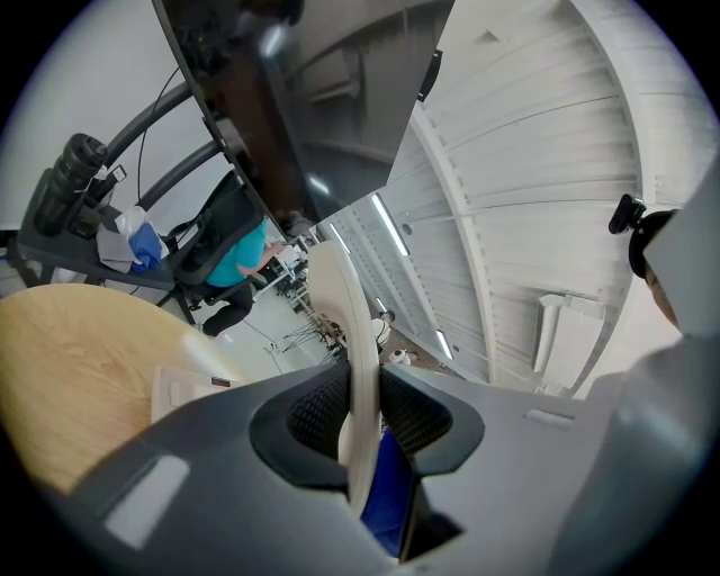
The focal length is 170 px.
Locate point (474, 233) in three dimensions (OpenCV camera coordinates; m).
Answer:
(1.403, -0.609, 1.861)

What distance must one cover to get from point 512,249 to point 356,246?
3967 mm

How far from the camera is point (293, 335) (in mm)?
2837

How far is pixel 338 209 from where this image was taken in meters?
0.91

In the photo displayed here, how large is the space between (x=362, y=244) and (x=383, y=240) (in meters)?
0.87

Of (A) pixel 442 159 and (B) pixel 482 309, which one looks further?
(B) pixel 482 309

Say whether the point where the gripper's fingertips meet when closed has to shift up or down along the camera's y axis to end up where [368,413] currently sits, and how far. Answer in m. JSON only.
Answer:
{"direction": "down", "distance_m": 0.026}

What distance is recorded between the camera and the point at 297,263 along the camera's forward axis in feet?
8.83

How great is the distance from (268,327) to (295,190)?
2.25 m

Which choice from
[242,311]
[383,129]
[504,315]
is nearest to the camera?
[383,129]

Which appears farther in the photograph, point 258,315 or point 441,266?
point 441,266

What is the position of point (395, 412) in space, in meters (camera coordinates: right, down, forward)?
(0.018, 0.073, 0.080)

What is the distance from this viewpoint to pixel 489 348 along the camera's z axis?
2.56 meters

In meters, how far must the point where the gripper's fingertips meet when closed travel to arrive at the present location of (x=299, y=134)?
0.59

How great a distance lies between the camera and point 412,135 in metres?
1.75

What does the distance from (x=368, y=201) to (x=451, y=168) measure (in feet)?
7.19

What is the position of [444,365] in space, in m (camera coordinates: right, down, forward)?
(2.171, 2.188, 3.936)

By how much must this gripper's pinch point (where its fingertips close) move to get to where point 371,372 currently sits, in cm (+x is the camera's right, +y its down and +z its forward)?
(-0.2, 0.2, -1.5)

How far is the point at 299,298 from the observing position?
4249 mm

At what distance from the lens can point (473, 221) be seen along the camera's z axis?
71.84 inches

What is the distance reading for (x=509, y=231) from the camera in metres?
1.51

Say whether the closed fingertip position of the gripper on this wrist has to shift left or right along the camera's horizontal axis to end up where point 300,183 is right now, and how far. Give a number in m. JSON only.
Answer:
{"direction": "left", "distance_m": 0.239}

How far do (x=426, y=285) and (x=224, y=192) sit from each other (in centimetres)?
364.3

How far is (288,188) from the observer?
549 millimetres

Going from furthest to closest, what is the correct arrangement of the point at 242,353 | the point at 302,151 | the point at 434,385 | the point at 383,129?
1. the point at 242,353
2. the point at 383,129
3. the point at 302,151
4. the point at 434,385

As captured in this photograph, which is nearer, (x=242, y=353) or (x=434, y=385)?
(x=434, y=385)

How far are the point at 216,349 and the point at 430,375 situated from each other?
1.567 feet
